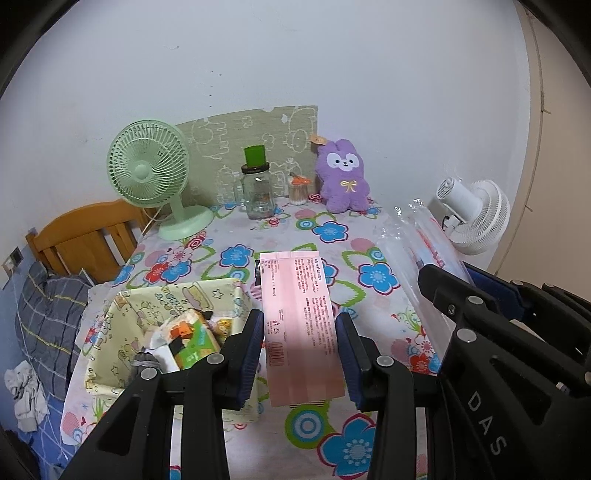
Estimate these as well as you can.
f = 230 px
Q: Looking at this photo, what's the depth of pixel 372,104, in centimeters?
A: 54.1 centimeters
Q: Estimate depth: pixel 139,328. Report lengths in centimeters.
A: 27.1 centimeters
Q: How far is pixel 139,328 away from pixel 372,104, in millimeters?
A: 778 millimeters
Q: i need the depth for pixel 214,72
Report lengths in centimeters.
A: 43.6 centimeters
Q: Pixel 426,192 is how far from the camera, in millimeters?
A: 739 millimeters
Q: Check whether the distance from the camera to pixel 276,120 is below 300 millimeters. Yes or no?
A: no
